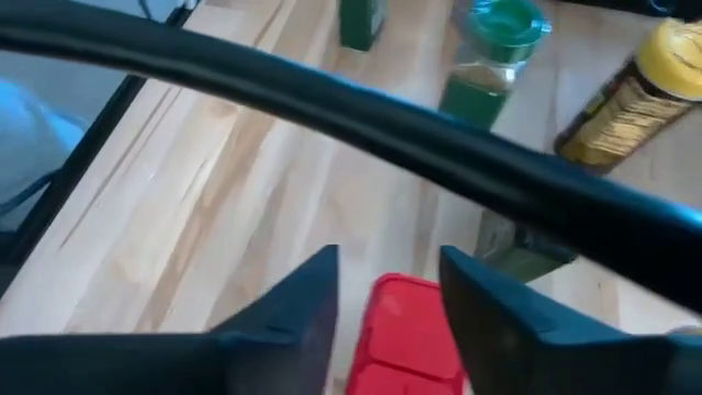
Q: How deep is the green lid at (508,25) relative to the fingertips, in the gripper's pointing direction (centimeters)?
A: 12.4
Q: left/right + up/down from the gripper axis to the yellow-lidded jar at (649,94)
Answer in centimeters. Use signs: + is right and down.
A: [+15.7, -4.1]
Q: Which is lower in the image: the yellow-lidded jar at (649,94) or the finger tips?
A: the finger tips
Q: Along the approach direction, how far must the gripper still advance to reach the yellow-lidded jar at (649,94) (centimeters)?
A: 11.4
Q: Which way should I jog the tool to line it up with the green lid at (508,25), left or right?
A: right
